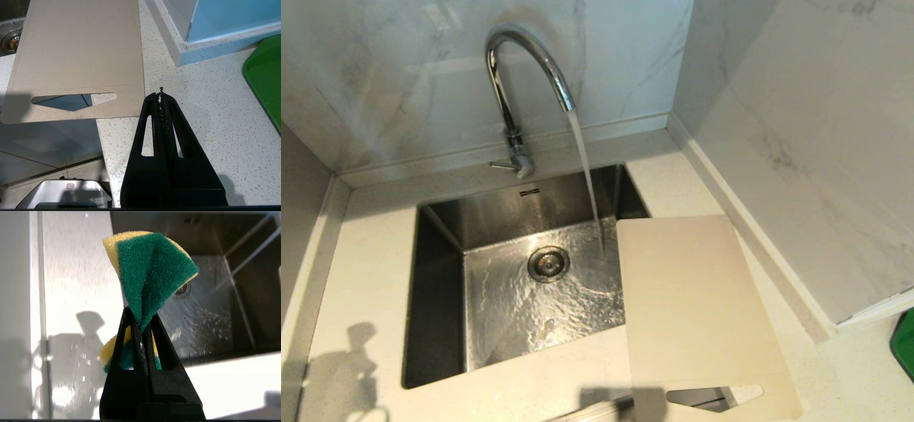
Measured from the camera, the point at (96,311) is 35.7 cm away.
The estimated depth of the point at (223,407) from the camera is 37.8 cm.
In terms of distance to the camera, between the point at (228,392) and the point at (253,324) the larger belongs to the point at (253,324).
